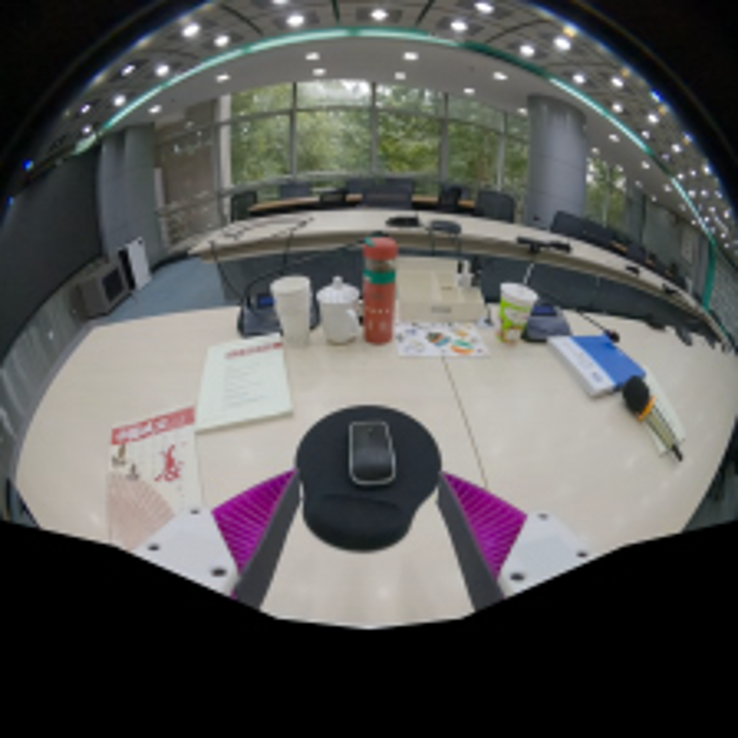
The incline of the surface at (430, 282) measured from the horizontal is 30°.
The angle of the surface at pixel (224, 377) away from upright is 88°.
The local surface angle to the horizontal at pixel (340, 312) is 88°.
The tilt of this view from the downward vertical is 50°.
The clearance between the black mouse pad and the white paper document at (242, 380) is 57mm.
